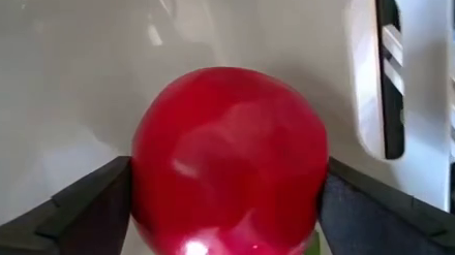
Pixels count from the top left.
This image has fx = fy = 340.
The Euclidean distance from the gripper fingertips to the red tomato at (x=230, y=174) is 2.4 centimetres.
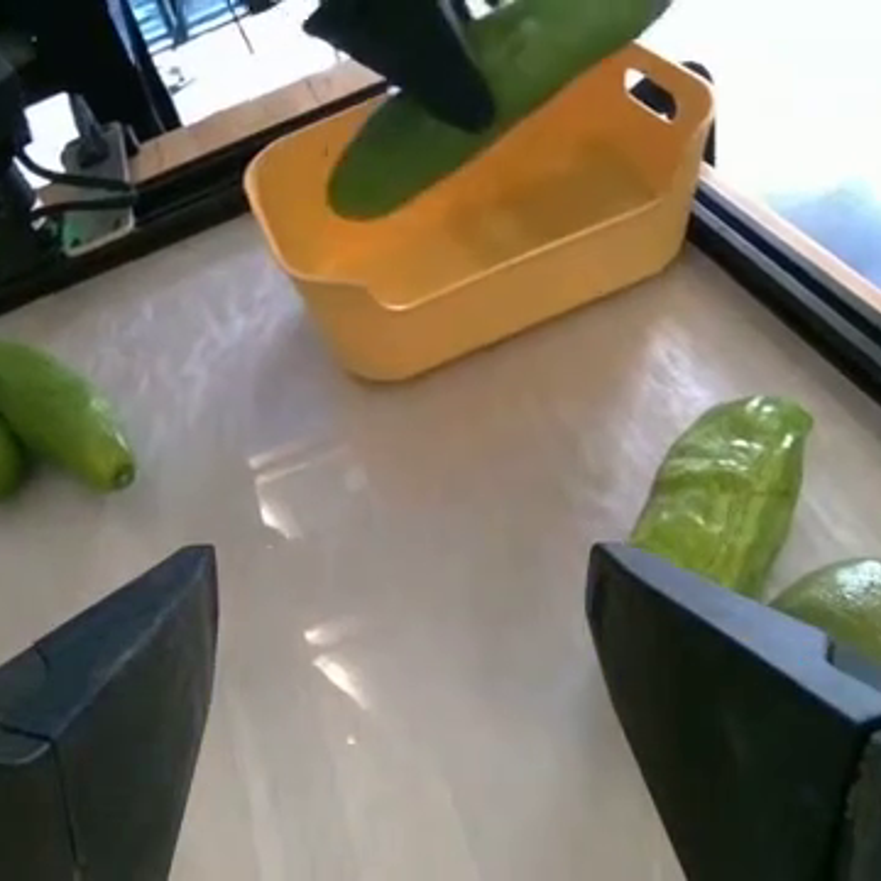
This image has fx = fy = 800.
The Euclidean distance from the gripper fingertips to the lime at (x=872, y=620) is 17.9 centimetres.
